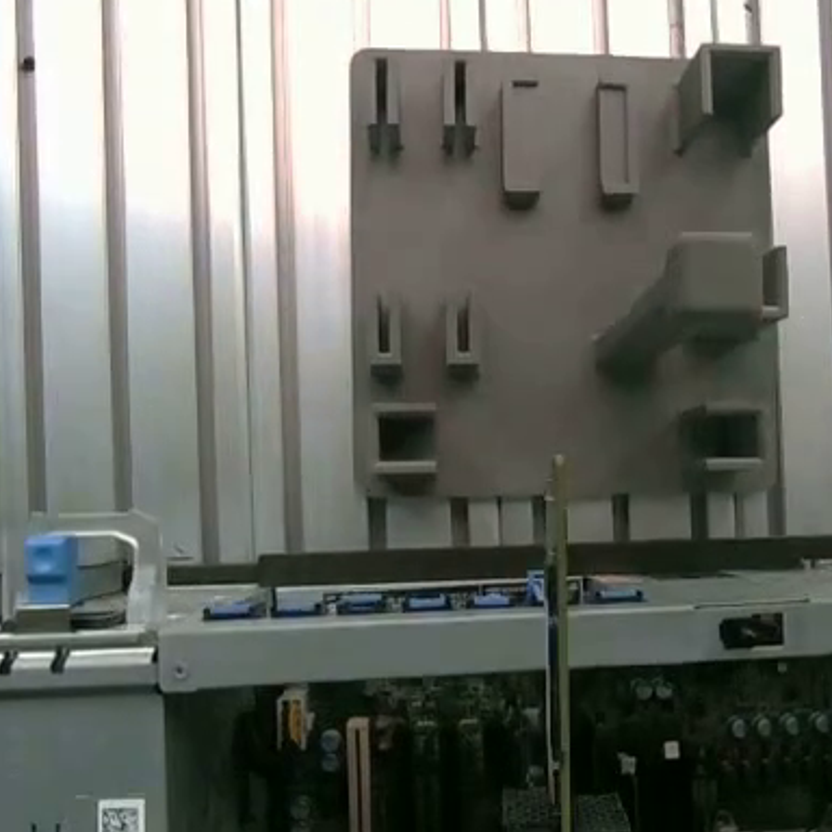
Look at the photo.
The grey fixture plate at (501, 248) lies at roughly 415 mm from the camera.
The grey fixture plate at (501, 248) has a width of 200 mm.
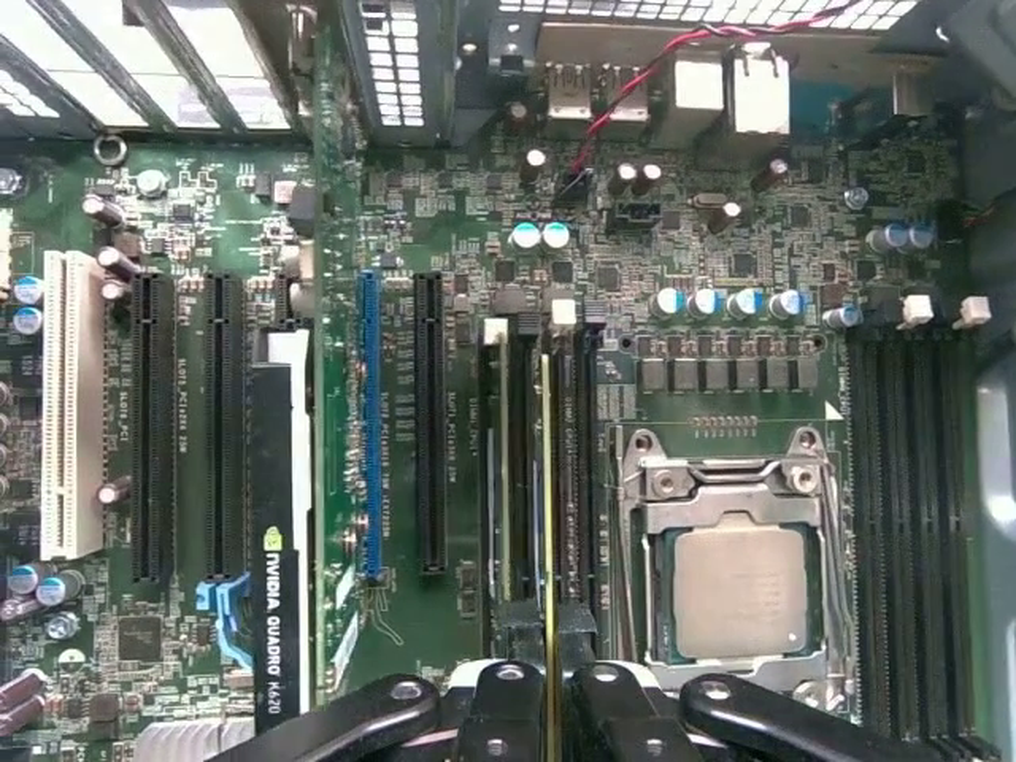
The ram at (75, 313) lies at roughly 174 mm from the camera.
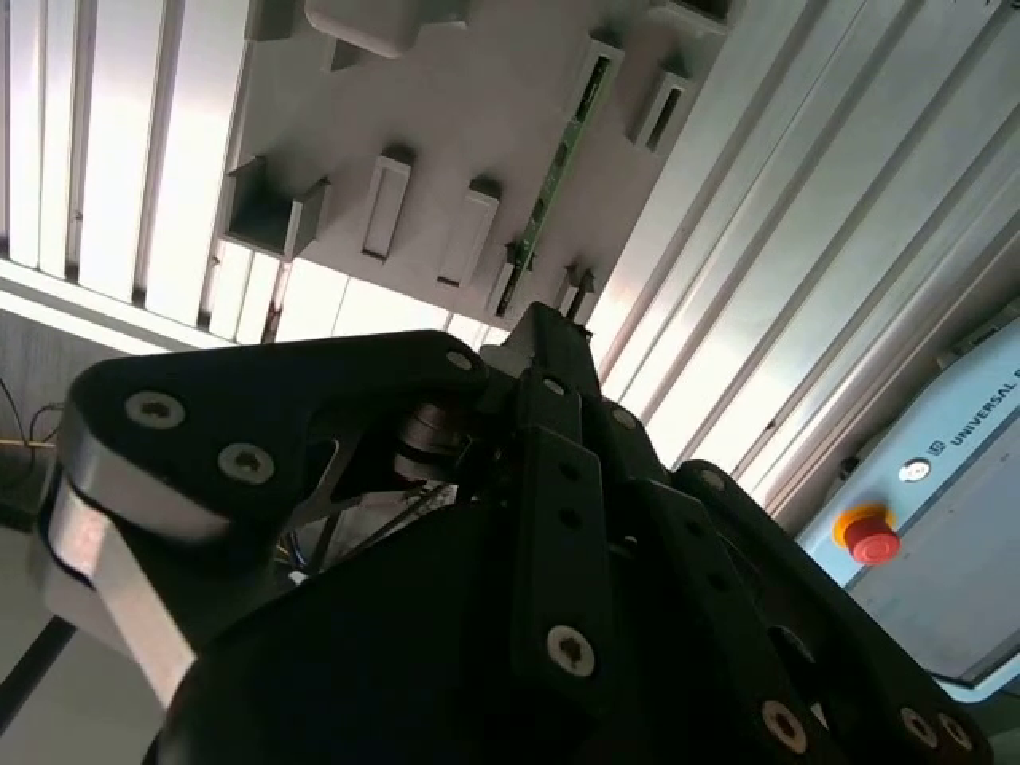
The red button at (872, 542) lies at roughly 377 mm from the camera.
